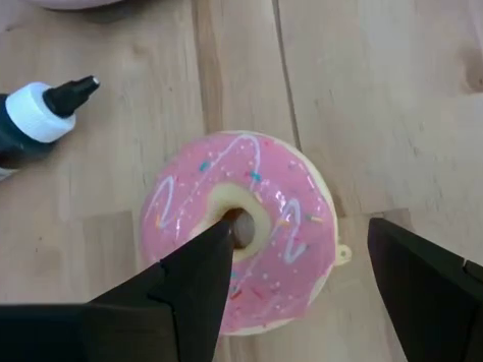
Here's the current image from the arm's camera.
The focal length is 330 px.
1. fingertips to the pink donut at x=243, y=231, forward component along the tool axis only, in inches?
~0.9 inches
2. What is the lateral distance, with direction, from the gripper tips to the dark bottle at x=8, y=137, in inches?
Left 5.4 inches
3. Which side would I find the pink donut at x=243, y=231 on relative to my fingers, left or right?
Left
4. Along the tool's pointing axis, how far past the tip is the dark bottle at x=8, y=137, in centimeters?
~5.7 centimeters
